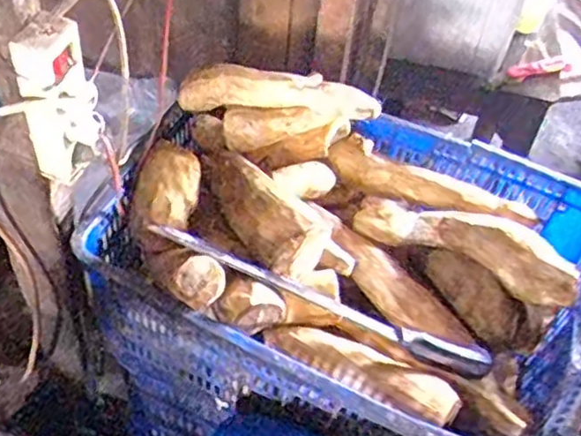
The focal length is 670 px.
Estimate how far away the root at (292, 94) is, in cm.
90.0
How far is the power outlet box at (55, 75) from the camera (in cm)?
64.8
